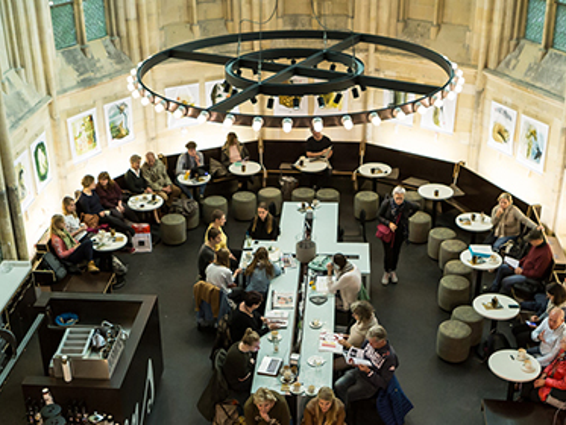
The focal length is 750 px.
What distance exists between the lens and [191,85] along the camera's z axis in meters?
15.4

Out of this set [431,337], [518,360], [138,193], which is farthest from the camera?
[138,193]

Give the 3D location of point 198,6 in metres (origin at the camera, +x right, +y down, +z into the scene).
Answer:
(-1.72, -4.17, 15.25)

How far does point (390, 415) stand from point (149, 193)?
22.0 feet

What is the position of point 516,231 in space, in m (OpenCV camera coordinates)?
(3.58, 0.29, 11.68)

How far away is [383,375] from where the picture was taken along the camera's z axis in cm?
840

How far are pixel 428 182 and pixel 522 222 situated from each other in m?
3.50

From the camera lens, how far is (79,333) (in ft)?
26.0

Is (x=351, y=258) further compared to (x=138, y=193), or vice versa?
(x=138, y=193)

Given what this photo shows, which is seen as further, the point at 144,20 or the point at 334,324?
the point at 144,20

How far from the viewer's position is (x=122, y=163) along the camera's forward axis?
14.7m

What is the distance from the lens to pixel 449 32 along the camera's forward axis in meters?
14.5

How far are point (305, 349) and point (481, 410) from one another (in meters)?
2.23

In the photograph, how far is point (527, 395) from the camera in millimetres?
8804

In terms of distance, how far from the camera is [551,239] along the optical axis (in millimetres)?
11863

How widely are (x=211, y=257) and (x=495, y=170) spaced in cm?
605

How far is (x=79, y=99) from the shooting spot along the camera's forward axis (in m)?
13.2

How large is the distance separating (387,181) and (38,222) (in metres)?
6.82

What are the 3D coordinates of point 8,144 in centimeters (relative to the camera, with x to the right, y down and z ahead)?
(-376, -93, 1023)

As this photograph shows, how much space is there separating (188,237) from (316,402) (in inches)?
255

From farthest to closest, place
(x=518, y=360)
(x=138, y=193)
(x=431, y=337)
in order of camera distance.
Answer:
(x=138, y=193) → (x=431, y=337) → (x=518, y=360)

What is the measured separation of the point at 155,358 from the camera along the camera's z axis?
9.20 meters

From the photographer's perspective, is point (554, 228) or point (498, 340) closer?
point (498, 340)
